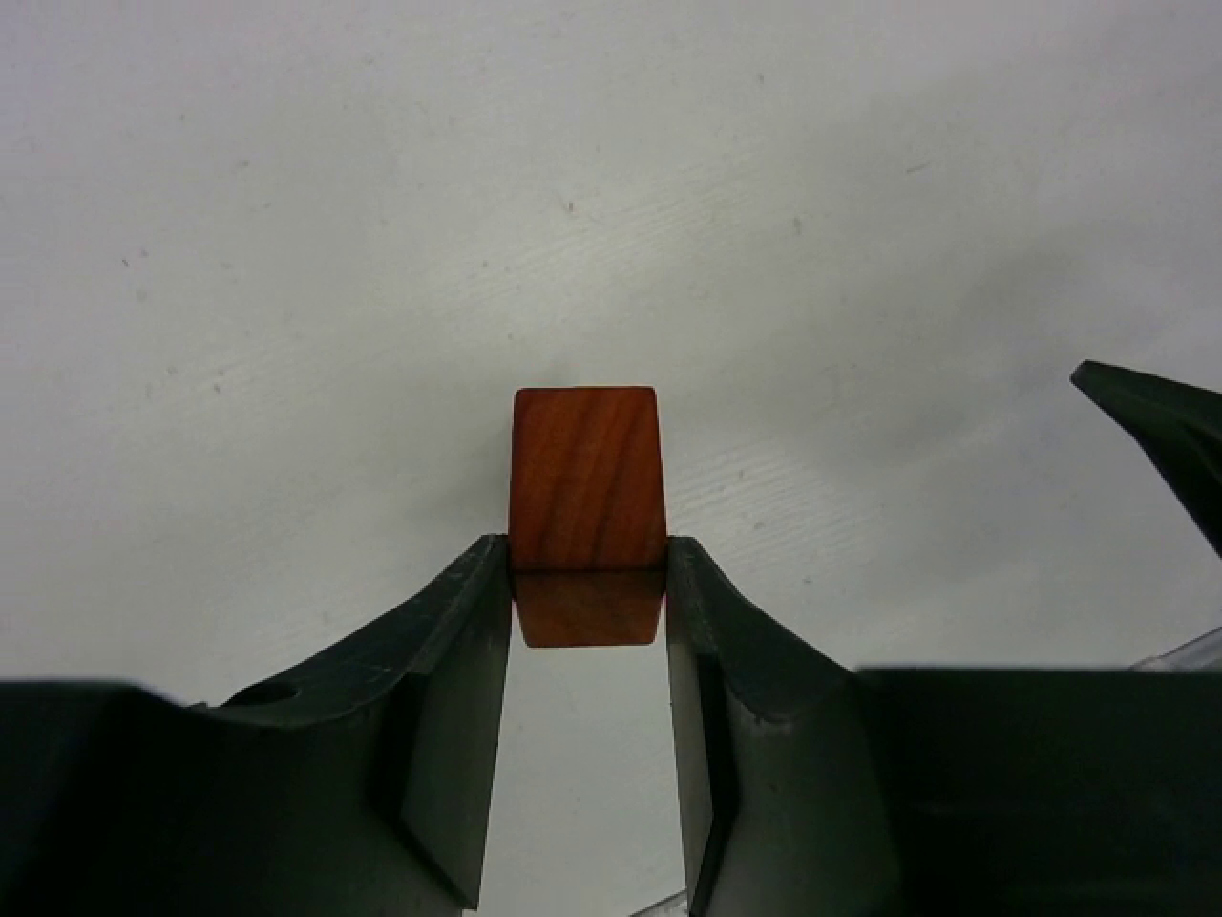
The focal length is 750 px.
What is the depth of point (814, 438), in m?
0.35
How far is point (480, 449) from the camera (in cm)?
31.8
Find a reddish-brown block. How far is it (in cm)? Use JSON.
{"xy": [587, 478], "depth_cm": 14.6}
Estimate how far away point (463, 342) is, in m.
0.31
